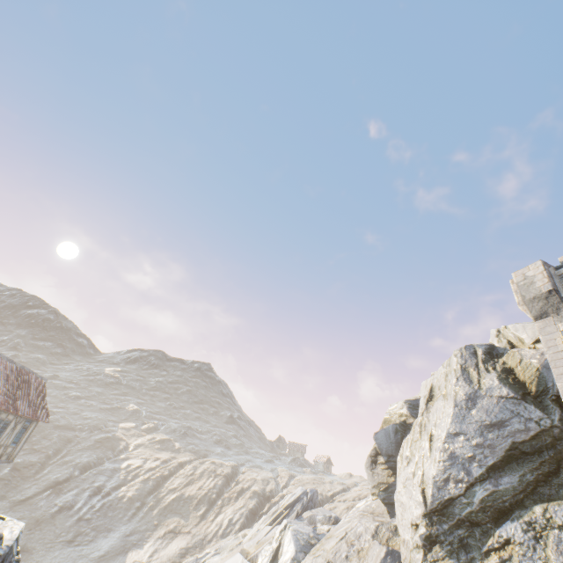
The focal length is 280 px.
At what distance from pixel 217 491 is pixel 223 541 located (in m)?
10.9

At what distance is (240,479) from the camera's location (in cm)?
4881

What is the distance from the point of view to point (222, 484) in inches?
1828

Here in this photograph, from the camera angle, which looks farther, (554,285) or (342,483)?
(342,483)

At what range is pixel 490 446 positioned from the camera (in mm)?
14273

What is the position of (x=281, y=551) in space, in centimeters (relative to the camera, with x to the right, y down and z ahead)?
(4, 2197, 2294)

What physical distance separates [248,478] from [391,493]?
3638 centimetres

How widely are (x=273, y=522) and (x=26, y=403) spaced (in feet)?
85.2

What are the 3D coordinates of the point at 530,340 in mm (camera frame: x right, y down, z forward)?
(15269, 3635, 17234)

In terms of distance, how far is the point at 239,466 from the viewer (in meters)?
58.6

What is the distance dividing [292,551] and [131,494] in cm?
2895

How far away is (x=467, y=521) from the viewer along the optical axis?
13609 millimetres

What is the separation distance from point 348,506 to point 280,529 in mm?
20254

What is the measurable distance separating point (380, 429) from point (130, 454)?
48.3 m

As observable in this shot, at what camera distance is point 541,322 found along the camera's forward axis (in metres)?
14.0

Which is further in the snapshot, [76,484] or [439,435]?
[76,484]

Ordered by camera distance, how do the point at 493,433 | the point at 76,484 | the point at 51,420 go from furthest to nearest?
the point at 51,420 → the point at 76,484 → the point at 493,433

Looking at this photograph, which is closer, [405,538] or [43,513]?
[405,538]

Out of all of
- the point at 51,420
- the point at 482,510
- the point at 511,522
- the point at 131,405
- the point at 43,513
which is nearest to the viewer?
the point at 511,522

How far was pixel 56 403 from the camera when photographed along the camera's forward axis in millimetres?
61531

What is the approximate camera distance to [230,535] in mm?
35156

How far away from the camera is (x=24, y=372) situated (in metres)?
22.1

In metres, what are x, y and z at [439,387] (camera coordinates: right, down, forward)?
(11.25, 7.55, 20.05)
